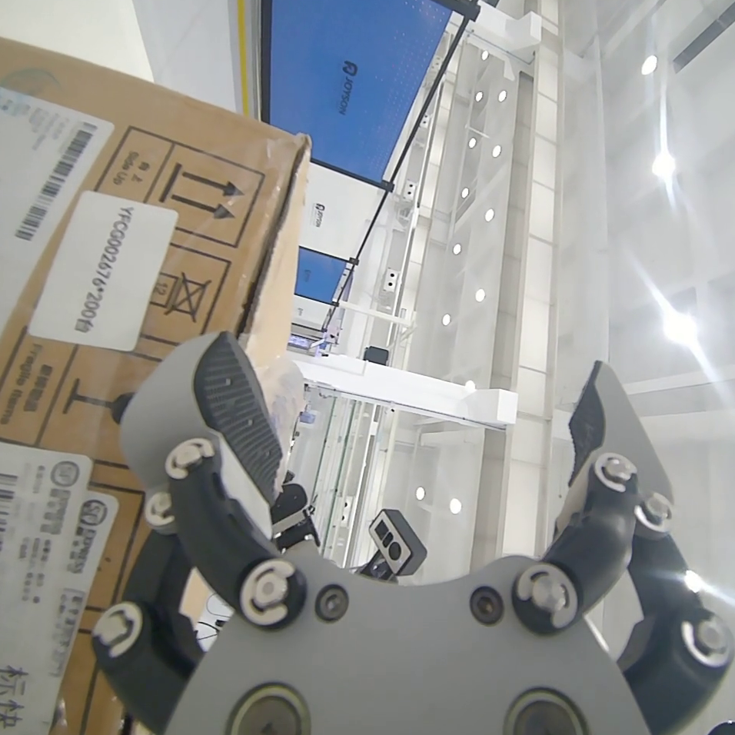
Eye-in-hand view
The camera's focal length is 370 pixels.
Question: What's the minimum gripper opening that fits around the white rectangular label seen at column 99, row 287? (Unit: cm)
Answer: 2.8cm.

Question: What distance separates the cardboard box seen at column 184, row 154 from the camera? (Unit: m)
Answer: 0.123m.

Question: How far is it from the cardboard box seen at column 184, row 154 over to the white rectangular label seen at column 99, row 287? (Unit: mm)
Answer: 53mm.

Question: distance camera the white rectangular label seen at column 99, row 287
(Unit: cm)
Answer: 10.6cm.

